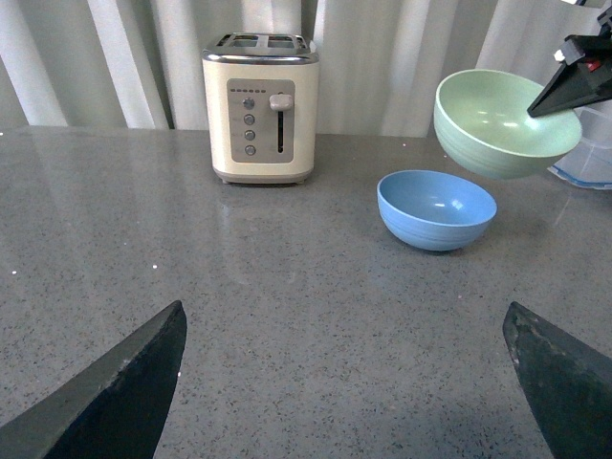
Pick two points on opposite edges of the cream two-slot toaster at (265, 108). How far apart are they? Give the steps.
Physical size ≈ 14.2 cm
Endpoints: (207, 108), (316, 108)
Size in pixels = 316 - 207 = 109 px
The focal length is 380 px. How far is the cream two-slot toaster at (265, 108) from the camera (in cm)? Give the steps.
Distance from the camera = focal length * physical size / size in pixels = 380 * 14.2 / 109 = 49.5 cm
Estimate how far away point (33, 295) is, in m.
0.356
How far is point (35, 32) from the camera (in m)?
0.665
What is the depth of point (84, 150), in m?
0.663
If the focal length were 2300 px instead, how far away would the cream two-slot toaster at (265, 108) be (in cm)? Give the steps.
Distance from the camera = focal length * physical size / size in pixels = 2300 * 14.2 / 109 = 299.6 cm
